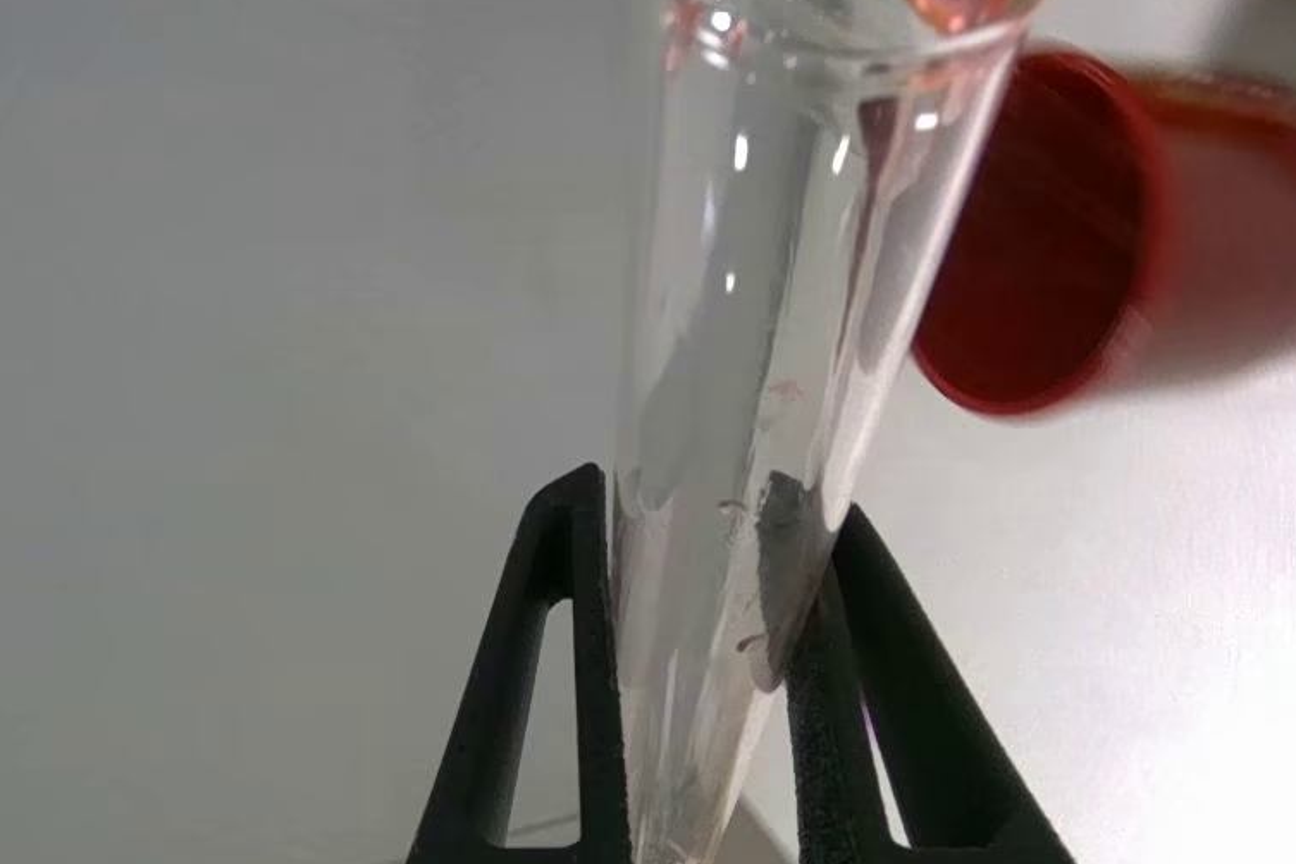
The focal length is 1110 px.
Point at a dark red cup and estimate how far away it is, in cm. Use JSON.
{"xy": [1174, 222], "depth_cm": 21.9}
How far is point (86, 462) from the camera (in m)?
0.390
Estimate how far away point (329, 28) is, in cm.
35.0
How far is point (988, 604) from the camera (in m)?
0.394
